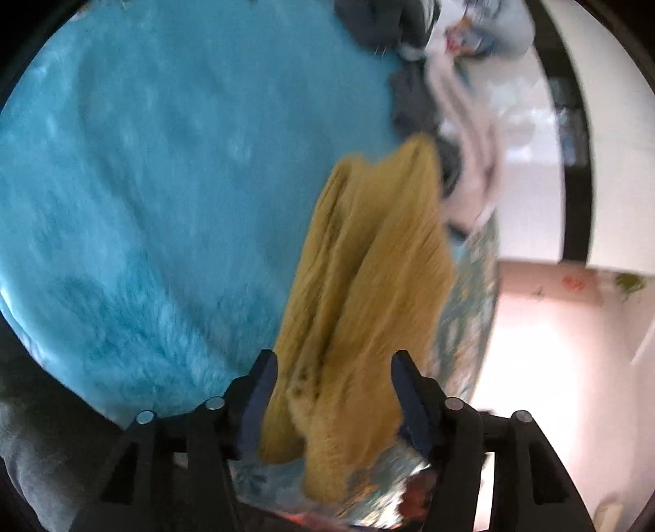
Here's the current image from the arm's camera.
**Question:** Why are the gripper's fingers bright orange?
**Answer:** They aren't; they're black.

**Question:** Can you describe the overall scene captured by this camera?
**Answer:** A black two-fingered gripper is positioned around a folded mustard-yellow cloth lying beside a large fluffy blue covering. More crumpled fabric items in grey, pink and white lie further off. The room beyond has pale walls and a shiny white surface with a dark band, and the view appears turned sideways.

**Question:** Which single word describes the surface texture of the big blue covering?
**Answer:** Fluffy

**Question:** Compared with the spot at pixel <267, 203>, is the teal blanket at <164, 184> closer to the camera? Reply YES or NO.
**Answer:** YES

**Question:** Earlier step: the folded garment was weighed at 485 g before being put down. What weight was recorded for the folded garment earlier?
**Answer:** 485 g

